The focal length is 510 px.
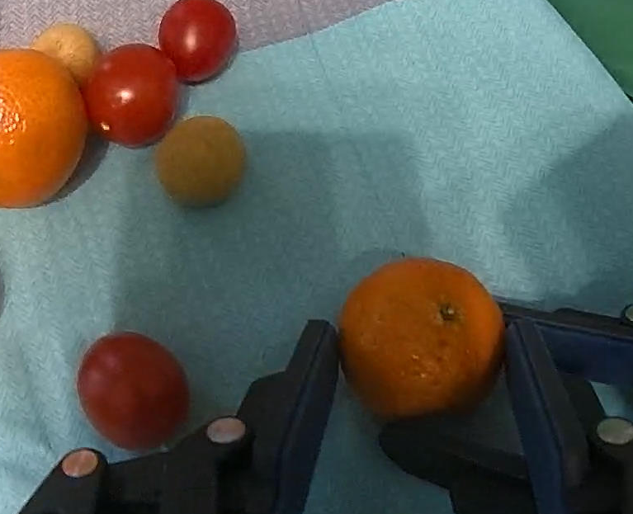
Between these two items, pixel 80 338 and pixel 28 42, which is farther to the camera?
pixel 28 42

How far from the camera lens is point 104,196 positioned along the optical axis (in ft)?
0.472

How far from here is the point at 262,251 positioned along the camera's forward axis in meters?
0.145

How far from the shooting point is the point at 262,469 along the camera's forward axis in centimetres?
7.7

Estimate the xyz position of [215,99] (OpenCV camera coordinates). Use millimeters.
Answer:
(-35, -51, 162)

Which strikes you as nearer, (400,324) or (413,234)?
(400,324)

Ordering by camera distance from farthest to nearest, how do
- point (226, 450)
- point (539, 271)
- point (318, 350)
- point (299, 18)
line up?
point (299, 18), point (539, 271), point (318, 350), point (226, 450)

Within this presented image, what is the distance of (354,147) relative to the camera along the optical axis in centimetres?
15.9

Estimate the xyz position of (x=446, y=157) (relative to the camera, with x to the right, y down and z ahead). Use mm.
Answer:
(42, -32, 158)

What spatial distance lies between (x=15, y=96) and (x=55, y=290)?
5.3 centimetres

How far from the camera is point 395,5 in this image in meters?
0.174

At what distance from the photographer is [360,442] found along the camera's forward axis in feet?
0.407

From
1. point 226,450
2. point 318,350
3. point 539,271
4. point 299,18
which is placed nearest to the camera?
point 226,450

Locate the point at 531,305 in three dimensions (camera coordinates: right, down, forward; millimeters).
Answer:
(63, 15, 142)

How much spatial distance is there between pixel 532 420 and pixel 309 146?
0.108m

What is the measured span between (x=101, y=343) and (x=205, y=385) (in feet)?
0.099

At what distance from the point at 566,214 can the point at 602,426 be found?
0.095 meters

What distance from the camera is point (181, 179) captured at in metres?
0.135

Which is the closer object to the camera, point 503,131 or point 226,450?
point 226,450

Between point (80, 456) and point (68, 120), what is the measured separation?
3.42 inches

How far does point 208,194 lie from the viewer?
0.140 m

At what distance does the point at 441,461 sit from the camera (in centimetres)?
10.3
